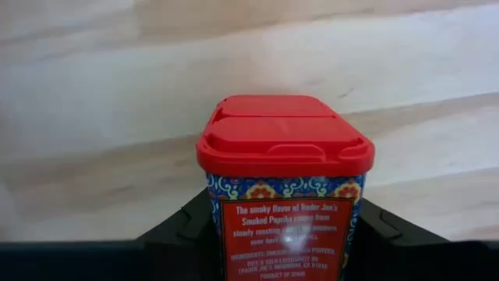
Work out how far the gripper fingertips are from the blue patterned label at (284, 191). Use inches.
2 inches
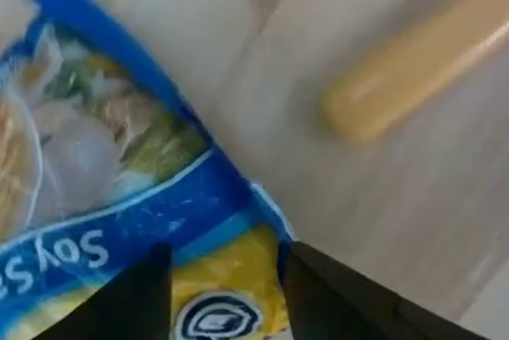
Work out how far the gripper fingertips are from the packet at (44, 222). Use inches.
2 inches
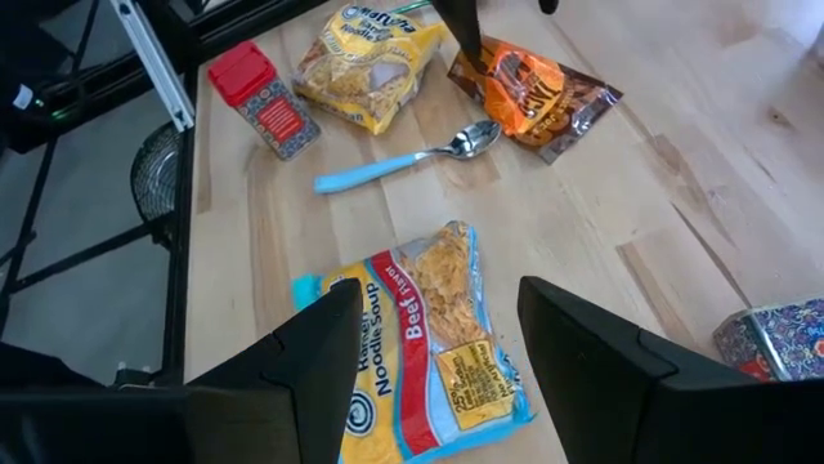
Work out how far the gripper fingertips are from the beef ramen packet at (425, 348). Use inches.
5 inches
